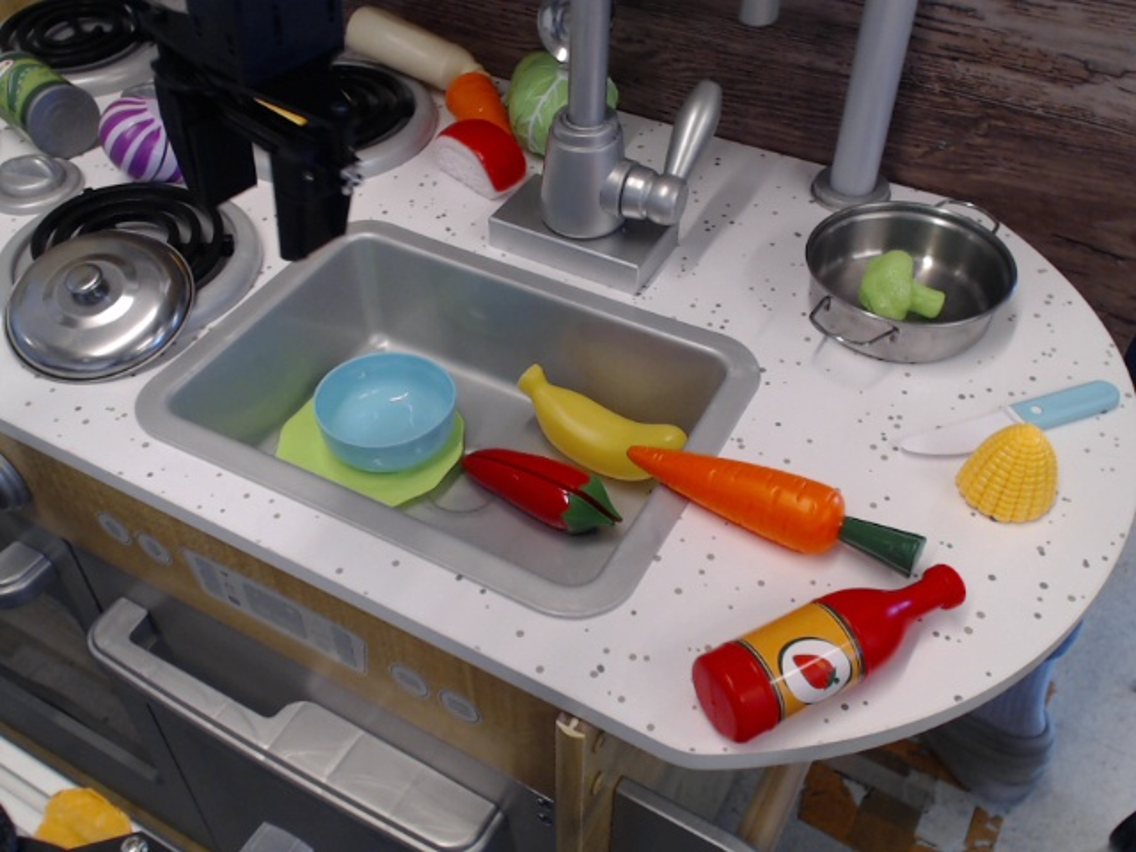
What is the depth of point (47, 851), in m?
0.26
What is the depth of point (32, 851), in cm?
25.9
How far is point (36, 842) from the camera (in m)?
0.26
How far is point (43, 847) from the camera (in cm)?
26.0
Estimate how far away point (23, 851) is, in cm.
25.9
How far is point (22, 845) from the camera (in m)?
0.26
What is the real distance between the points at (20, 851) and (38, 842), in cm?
0.4
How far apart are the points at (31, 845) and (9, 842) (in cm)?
0.6
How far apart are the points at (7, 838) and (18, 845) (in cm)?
0.4
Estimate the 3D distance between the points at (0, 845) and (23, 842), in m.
0.005
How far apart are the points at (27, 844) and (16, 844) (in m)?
0.003
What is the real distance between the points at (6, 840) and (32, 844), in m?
0.007
